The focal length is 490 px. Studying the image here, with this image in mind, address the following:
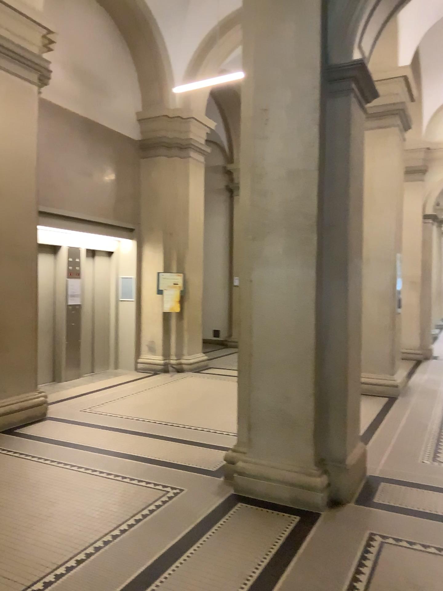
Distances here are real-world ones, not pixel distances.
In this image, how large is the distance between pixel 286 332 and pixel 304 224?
810 millimetres

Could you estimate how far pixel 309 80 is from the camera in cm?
357

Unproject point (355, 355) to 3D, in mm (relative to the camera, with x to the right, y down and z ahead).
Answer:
(1010, 498, 3680)

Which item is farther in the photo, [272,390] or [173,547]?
[272,390]

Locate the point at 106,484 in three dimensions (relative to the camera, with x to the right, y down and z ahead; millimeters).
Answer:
(-889, 1521, 3818)

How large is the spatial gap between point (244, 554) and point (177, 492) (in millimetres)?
981

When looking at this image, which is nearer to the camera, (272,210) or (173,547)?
(173,547)

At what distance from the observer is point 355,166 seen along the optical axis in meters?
3.67

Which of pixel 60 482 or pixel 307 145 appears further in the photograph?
pixel 60 482

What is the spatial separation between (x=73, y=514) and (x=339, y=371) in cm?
211

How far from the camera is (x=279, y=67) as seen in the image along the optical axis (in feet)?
12.1

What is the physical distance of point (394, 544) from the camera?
3.00 m

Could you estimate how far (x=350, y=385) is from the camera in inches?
145

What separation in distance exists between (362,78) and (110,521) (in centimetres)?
359

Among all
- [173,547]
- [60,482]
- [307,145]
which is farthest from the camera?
[60,482]

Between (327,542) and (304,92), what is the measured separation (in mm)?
3043

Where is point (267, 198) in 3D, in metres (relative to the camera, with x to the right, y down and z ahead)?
(0.36, -0.69, 3.73)

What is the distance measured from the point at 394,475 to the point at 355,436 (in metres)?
0.72

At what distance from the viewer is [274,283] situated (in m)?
3.70

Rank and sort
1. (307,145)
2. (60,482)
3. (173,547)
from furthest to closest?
(60,482) → (307,145) → (173,547)

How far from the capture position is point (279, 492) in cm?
356

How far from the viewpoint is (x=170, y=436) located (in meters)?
4.95

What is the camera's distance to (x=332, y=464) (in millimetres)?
3639
